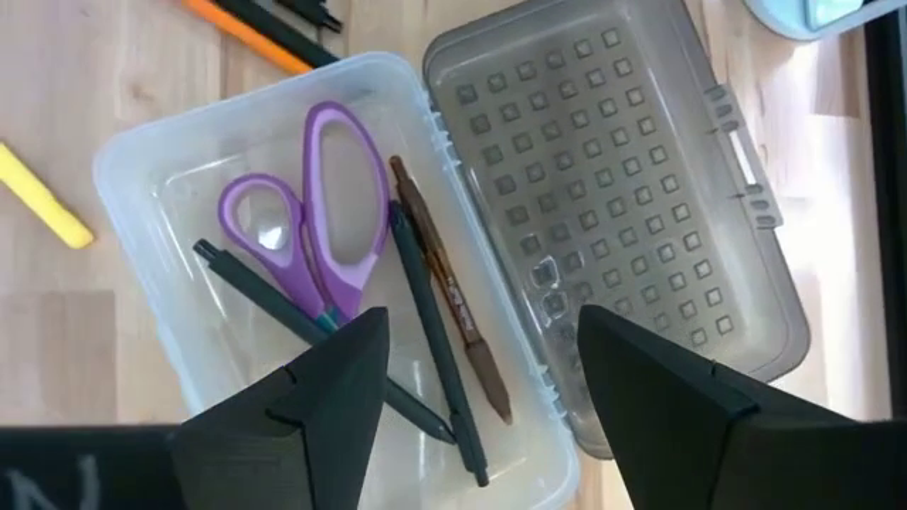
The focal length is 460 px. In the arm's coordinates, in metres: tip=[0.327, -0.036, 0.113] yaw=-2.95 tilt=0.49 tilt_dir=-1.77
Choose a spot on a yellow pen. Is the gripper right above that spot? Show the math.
Yellow pen: pixel (36, 196)
Going straight down, the gripper lands at: (427, 313)
Offset right in the picture: about -0.164 m
Offset up in the picture: about 0.048 m
Picture right, in the arm's axes = (cos(yaw), sin(yaw)) = (cos(-2.95), sin(-2.95)) = (-0.982, -0.190)
Picture up, in the arm's axes = (-sin(yaw), cos(yaw)) = (0.190, -0.982)
Move = offset right * picture right + offset up * picture up = -0.164 * (-0.982, -0.190) + 0.048 * (0.190, -0.982) = (0.170, -0.016) m
Target = tip + move = (0.327, -0.036) + (0.170, -0.016) = (0.497, -0.052) m
Distance to move = sqrt(0.170^2 + (-0.016)^2) = 0.171 m
Lined up (within 0.02 m)? 0.171 >= 0.02, so no
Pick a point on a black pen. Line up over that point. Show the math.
Black pen: pixel (224, 264)
Going straight down, the gripper lands at: (427, 313)
Offset right in the picture: about -0.091 m
Offset up in the picture: about 0.022 m
Picture right, in the arm's axes = (cos(yaw), sin(yaw)) = (cos(-2.95), sin(-2.95)) = (-0.982, -0.190)
Picture up, in the arm's axes = (-sin(yaw), cos(yaw)) = (0.190, -0.982)
Move = offset right * picture right + offset up * picture up = -0.091 * (-0.982, -0.190) + 0.022 * (0.190, -0.982) = (0.094, -0.004) m
Target = tip + move = (0.327, -0.036) + (0.094, -0.004) = (0.421, -0.040) m
Distance to move = sqrt(0.094^2 + (-0.004)^2) = 0.094 m
Lined up before the move (within 0.02 m)? 0.094 >= 0.02, so no
